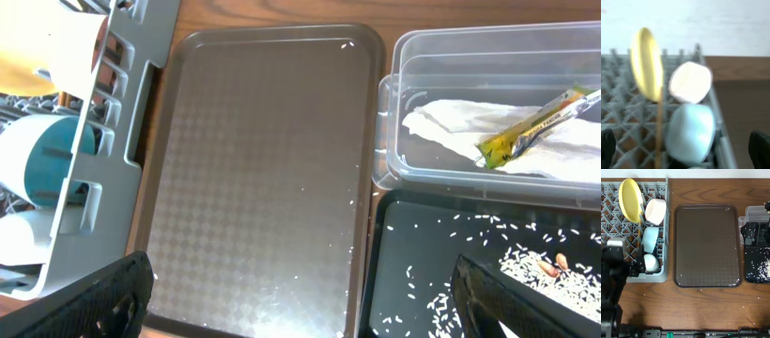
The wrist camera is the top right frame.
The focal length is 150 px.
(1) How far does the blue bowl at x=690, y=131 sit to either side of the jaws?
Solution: Right by 0.017m.
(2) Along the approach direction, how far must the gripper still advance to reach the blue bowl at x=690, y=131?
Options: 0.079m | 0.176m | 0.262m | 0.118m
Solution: 0.118m
